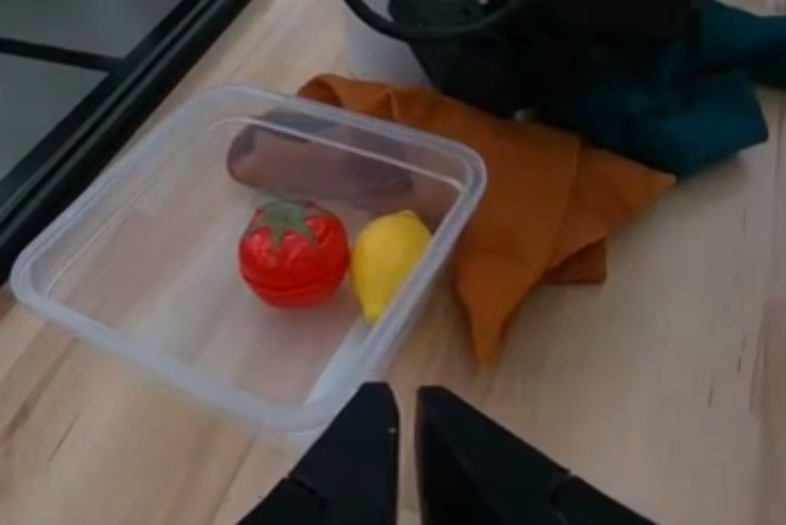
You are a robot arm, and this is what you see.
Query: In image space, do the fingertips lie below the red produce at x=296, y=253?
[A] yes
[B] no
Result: A
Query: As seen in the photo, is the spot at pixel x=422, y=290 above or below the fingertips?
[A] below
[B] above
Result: B
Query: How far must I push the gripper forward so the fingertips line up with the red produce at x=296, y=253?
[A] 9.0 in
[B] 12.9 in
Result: A
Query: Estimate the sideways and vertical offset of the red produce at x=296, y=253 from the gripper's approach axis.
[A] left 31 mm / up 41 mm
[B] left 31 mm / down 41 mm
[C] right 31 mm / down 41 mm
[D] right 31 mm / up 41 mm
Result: B
